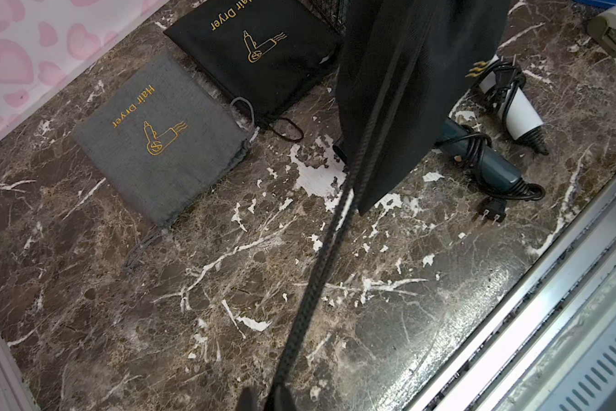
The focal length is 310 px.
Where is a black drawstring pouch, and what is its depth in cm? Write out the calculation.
Pixel: (267, 51)
Endpoints: (215, 82), (298, 1)
Apparent span = √((298 − 215)² + (82 − 1)²) = 116 px
True span ≈ 19.4 cm
Distance from the camera = focal length × true span / apparent span = 310 × 19.4 / 116 = 51.8 cm
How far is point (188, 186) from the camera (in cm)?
44.5
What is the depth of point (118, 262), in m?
0.448
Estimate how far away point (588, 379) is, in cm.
34.5
